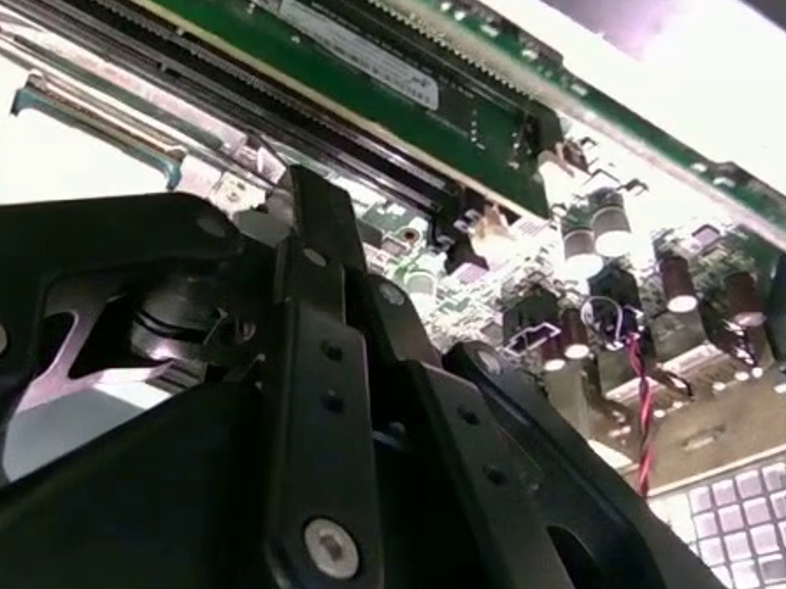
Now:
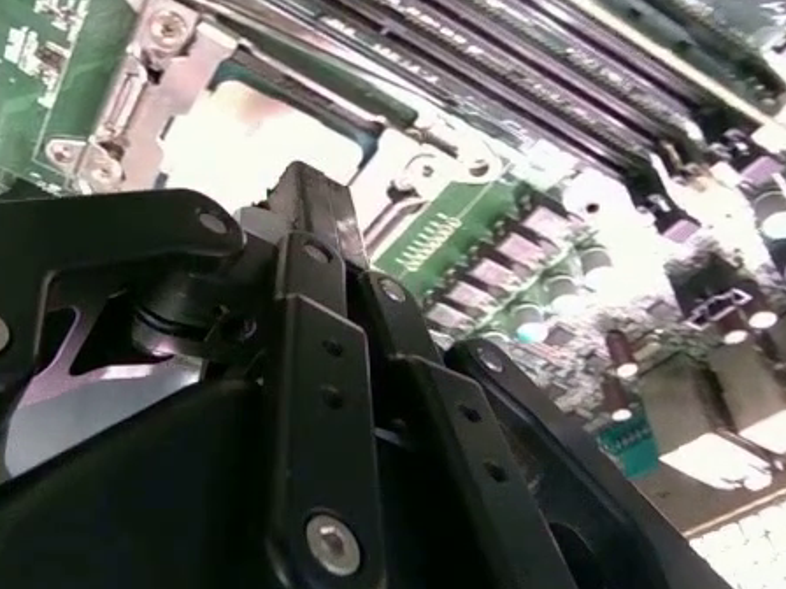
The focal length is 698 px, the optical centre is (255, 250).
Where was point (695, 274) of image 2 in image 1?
[519, 301]
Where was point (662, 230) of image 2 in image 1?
[449, 271]
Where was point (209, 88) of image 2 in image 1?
[12, 113]
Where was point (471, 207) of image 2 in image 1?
hidden
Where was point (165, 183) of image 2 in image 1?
out of view
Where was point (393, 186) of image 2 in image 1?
hidden
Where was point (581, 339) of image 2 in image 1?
hidden
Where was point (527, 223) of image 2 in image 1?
hidden
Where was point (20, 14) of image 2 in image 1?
out of view
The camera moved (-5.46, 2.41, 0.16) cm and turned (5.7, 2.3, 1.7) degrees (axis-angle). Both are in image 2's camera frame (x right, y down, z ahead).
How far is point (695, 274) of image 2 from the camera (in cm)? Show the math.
Same point in image 1: (519, 301)
Lens distortion: small
Corrected for the turn = (519, 301) rotated by (-5.7, -2.3, -1.7) degrees = (493, 363)
Parallax in x = 493 - 695 = -202 px
Pixels from centre = 493 - 255 = 238 px
Depth = (focal length * move right - pixels from centre * move ahead) / parallax = (698 * (-5.46) - 238 * 0.16) / (-202) = (-3811.08 - 38.08) / (-202) = -3849.16 / (-202) = 19.1 cm
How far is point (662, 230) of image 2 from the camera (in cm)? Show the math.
Same point in image 1: (449, 271)
Lens distortion: small
Corrected for the turn = (449, 271) rotated by (-5.7, -2.3, -1.7) degrees = (422, 335)
Parallax in x = 422 - 662 = -240 px
Pixels from centre = 422 - 255 = 167 px
Depth = (focal length * move right - pixels from centre * move ahead) / parallax = (698 * (-5.46) - 167 * 0.16) / (-240) = (-3811.08 - 26.72) / (-240) = -3837.8 / (-240) = 16.0 cm
